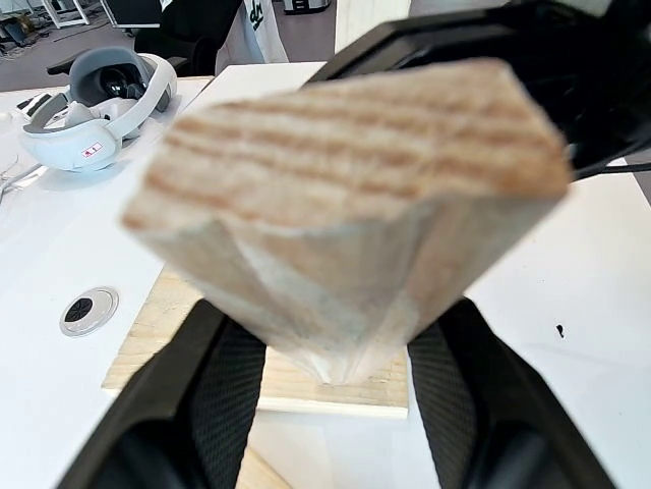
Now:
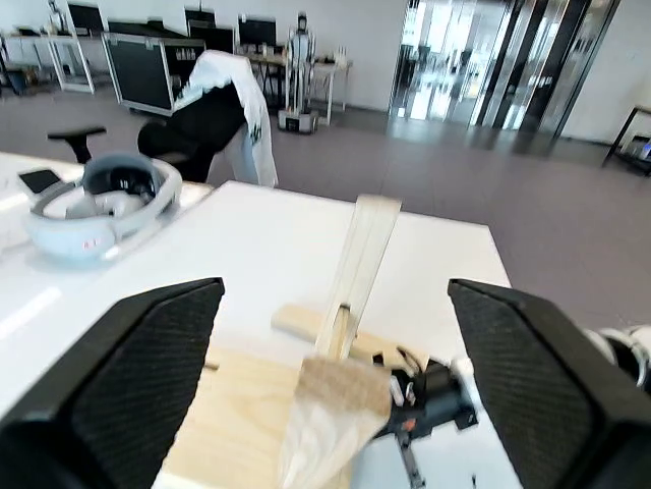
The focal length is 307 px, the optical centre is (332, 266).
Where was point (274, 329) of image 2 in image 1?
hidden
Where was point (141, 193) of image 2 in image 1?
[135, 93]
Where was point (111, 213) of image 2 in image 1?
[106, 117]
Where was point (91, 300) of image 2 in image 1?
[107, 210]
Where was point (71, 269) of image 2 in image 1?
[83, 184]
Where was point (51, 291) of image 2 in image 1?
[68, 209]
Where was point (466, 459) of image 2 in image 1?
[553, 318]
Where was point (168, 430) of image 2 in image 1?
on the gripper
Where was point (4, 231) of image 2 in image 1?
[15, 162]
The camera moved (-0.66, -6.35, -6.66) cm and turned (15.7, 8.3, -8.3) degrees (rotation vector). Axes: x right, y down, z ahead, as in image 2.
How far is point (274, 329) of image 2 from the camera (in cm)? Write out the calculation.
In image 1: hidden, so can't triangulate
Depth ≈ 43.5 cm
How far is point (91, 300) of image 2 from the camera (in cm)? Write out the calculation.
In image 1: (107, 210)
Lens distortion: small
With the camera's turn undone = (107, 210) rotated by (-15.7, -8.3, 8.3) degrees = (44, 255)
Disparity in x = 44 - 91 = -47 px
Pixels from centre = 44 - 332 = -288 px
Depth = (focal length * move right - pixels from centre * move ahead) / disparity = (307 * (-0.66) - (-288) * (-6.66)) / (-47) = (-202.62 - 1918.08) / (-47) = -2120.7 / (-47) = 45.1 cm
